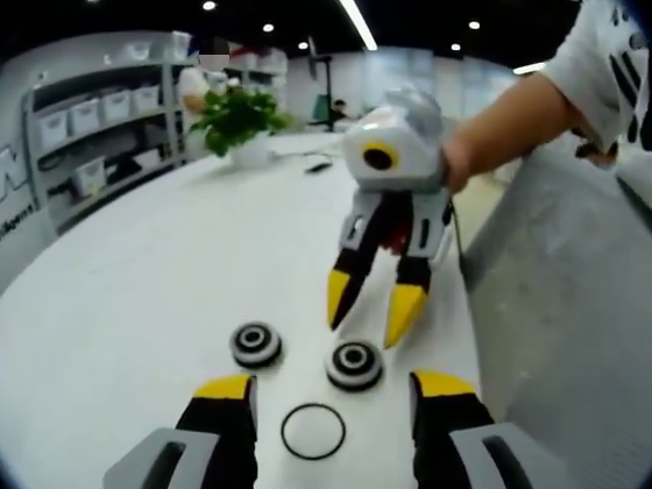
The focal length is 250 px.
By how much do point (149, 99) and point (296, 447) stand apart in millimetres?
2640

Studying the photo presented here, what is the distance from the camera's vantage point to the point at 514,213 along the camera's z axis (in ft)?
0.760

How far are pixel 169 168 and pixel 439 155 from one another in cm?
287.6

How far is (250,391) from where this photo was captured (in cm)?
8.8

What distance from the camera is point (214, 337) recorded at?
20.5 centimetres

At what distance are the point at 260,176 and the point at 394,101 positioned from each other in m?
0.607

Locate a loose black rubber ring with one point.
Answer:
(312, 431)

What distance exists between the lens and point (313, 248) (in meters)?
0.335

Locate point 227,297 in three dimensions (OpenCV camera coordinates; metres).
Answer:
(-0.109, 0.057, 0.254)

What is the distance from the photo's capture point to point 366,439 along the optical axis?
12.4 cm

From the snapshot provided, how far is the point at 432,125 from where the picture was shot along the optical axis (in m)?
0.161

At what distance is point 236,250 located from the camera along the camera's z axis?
33.9cm

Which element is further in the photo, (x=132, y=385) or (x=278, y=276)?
(x=278, y=276)

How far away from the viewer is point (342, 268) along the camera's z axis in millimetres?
207

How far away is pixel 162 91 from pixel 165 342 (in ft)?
8.794

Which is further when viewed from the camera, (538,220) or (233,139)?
(233,139)

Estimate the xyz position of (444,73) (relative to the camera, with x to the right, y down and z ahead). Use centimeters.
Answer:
(236.4, -353.2, 372.2)

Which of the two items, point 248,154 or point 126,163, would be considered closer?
point 248,154
